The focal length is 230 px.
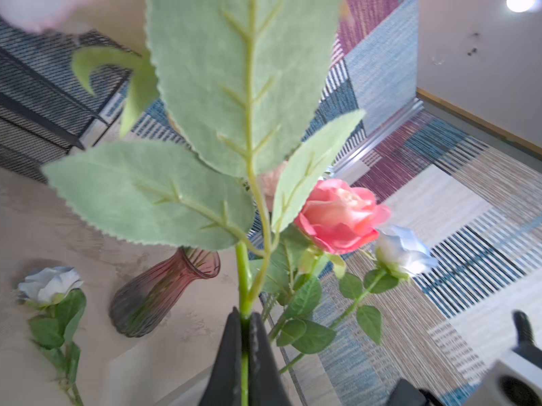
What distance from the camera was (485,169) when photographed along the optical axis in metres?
0.772

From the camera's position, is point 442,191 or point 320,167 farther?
point 442,191

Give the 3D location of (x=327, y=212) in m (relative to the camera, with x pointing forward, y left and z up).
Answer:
(0.174, -0.041, -0.006)

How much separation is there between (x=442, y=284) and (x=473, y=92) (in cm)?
224.8

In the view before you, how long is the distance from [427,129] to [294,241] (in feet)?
3.070

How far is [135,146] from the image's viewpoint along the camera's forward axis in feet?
0.208

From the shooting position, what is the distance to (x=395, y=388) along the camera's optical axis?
223 millimetres

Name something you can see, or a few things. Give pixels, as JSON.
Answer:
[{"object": "ribbed reddish glass vase", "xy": [161, 295]}]

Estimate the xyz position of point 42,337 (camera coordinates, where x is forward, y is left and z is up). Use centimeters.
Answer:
(30.6, 33.5, -18.6)

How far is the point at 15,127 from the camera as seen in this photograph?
1.277 ft

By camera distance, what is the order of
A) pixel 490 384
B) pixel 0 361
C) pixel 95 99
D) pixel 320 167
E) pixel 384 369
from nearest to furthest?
pixel 320 167
pixel 490 384
pixel 0 361
pixel 95 99
pixel 384 369

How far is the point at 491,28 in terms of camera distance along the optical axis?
172.0 cm

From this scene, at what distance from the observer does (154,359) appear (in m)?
0.443

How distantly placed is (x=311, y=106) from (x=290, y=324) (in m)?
0.228

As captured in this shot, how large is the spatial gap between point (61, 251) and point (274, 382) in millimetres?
536

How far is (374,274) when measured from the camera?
13.68 inches

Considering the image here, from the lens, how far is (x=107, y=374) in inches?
14.23

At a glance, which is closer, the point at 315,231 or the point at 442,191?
the point at 315,231
